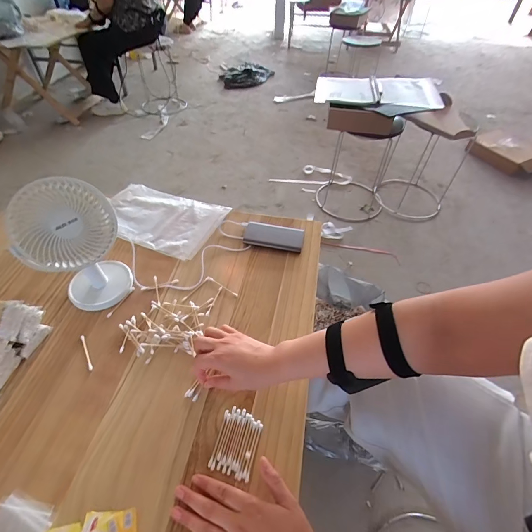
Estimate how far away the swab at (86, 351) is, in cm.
51.0
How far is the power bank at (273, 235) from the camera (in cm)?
70.0
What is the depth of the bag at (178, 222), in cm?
74.3
